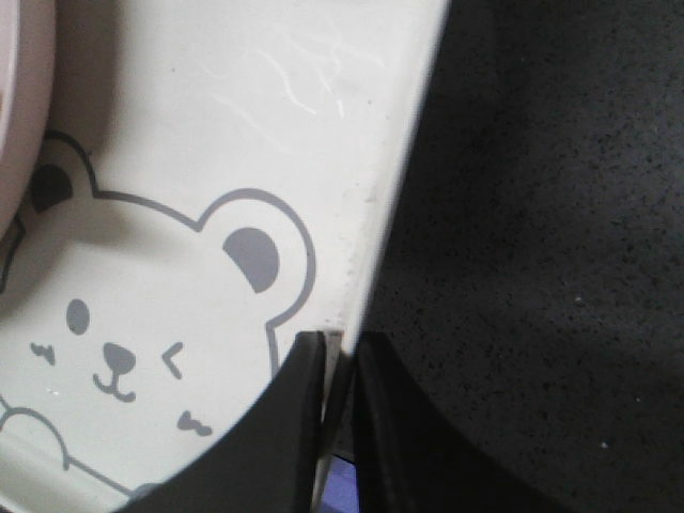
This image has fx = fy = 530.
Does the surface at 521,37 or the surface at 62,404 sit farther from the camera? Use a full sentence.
Between the surface at 521,37 and the surface at 62,404, the object deeper in the scene is the surface at 521,37.
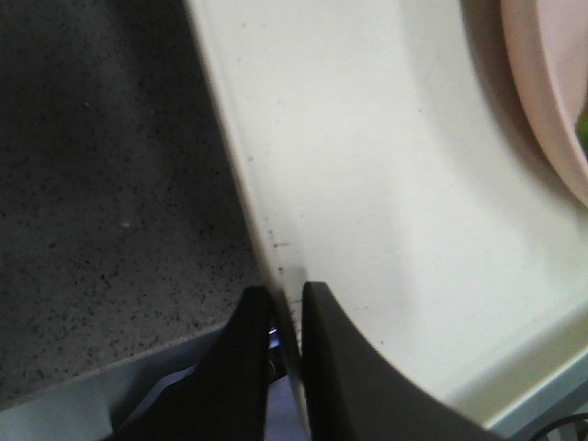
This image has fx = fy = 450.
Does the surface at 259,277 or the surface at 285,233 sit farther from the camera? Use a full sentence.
Between the surface at 259,277 and the surface at 285,233, the object deeper in the scene is the surface at 259,277.
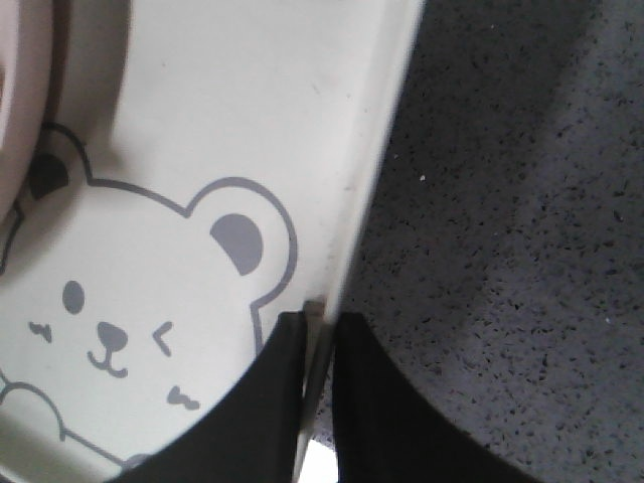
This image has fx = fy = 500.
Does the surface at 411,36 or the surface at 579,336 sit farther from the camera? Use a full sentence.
Between the surface at 411,36 and the surface at 579,336, the object deeper in the scene is the surface at 579,336.
